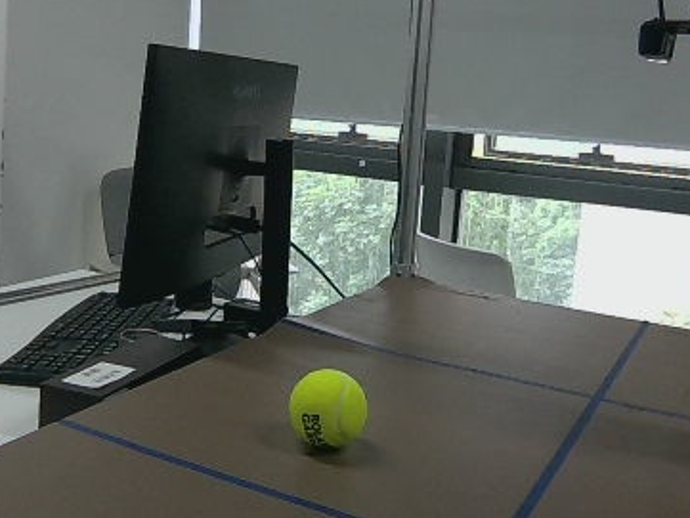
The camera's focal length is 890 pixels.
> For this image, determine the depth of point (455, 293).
141.7 cm
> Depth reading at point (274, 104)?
140.1 cm
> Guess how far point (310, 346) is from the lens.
107.5 cm
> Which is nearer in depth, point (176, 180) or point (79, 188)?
Point (176, 180)
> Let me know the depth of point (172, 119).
108.5 cm
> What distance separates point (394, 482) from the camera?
74.0 cm
